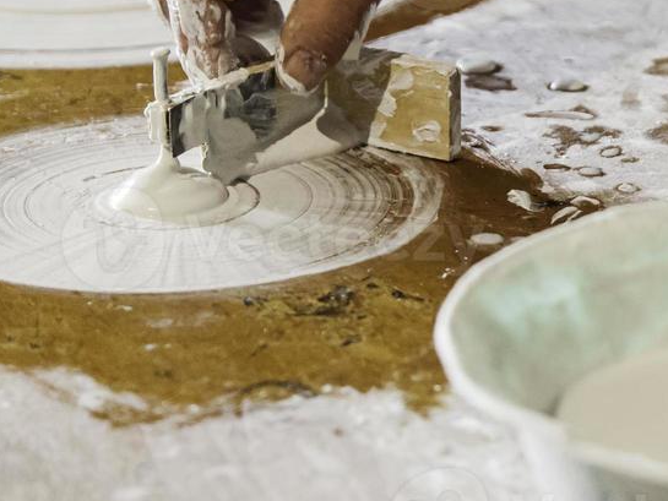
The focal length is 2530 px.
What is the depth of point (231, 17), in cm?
104.2
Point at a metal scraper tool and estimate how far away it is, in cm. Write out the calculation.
Position in the image: (234, 115)
Endpoints: (158, 126), (322, 108)
Size in the image = √((322 - 158)² + (126 - 108)²) = 165 px
Actual size ≈ 6.5 cm
Distance = focal length · actual size / size in the image = 2530 · 6.5 / 165 = 99.7 cm
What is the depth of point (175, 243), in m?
0.96
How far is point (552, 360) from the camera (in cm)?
78.0
